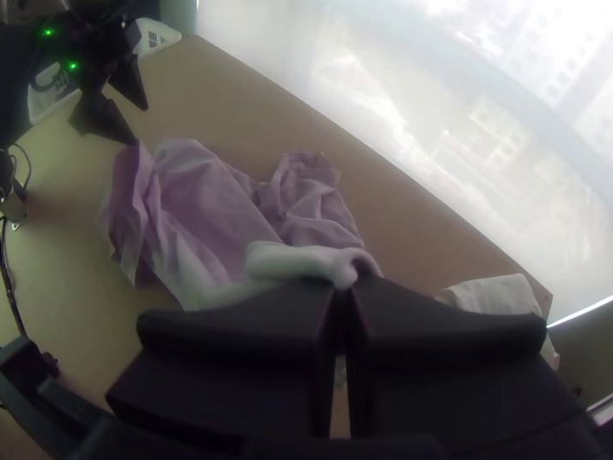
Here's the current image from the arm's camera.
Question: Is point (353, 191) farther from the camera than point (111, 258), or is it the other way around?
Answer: point (353, 191)

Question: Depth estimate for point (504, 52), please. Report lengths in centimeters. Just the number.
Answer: 41.1

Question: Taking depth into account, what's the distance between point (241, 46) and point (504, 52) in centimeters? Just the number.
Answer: 94.6

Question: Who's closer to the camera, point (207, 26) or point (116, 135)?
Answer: point (116, 135)

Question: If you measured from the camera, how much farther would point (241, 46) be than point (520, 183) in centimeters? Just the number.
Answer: 39.9

